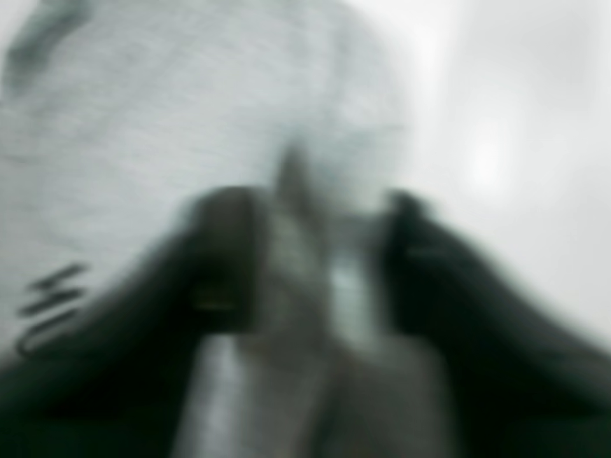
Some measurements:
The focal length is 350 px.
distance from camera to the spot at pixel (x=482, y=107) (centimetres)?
13.0
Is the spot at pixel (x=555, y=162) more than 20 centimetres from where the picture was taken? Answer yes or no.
no
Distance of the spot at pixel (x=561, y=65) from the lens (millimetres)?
121
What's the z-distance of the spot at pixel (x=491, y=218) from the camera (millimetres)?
121
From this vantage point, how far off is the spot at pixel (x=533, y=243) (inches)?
4.5
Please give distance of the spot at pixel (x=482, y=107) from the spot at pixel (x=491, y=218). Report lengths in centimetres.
4.4
